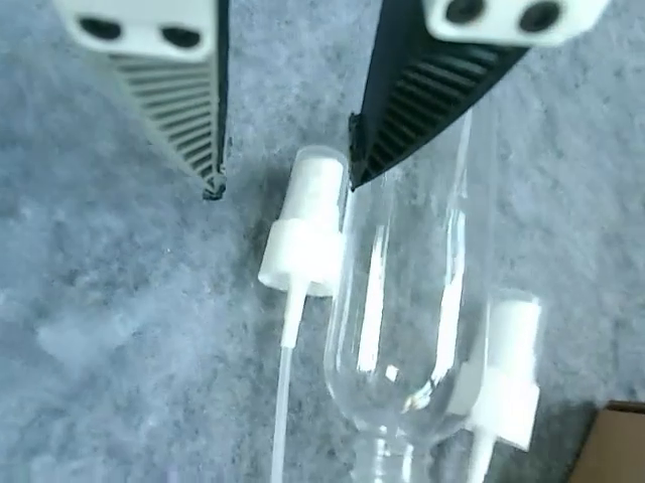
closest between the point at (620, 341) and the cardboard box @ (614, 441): the cardboard box @ (614, 441)
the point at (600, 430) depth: 147 millimeters
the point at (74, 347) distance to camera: 126 millimeters
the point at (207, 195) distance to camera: 145 millimeters
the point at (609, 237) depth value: 177 millimeters
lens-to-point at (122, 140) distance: 146 millimeters
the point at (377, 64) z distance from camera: 104 millimeters
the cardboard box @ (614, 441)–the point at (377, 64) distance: 131 millimeters
